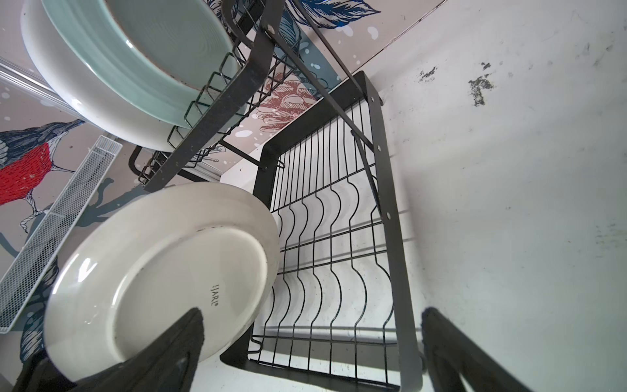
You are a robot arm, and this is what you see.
1. Please estimate how far the cream plate @ column 162, row 271 lies ahead of the gripper tips along its pointing axis. Measure in centimeters. Tell me briefly.
Estimated 7.3 cm.
2. What's the approach-axis offset to the white plate @ column 85, row 85 from the fingertips (centimeters)? Tell me briefly.
16.2 cm along the approach axis.
3. Say the move that gets the fingers lined up with the white plate @ column 85, row 85. Measure in centimeters. Tell me briefly.
Adjust 20.6 cm left and 7.9 cm up.
4. What is the lateral distance, with direction, from the gripper tips to the cream plate @ column 162, row 271 (centimeters)? Tell me briefly.
For the cream plate @ column 162, row 271: 12.0 cm left.
